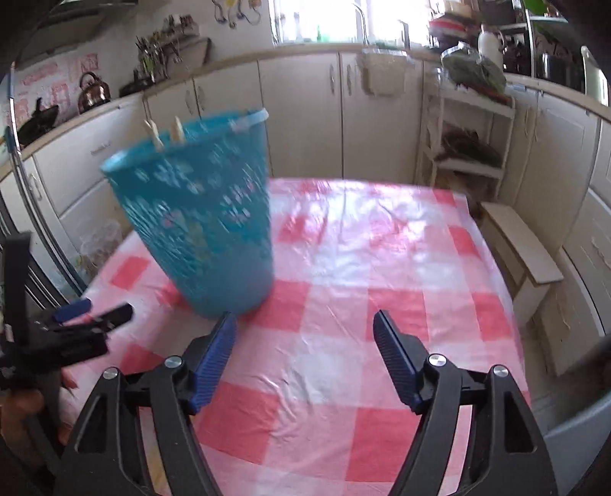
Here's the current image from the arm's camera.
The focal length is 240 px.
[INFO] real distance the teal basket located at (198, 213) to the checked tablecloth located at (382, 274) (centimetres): 18.7
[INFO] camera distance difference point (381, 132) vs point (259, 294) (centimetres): 74.3
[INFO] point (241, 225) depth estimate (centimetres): 15.2
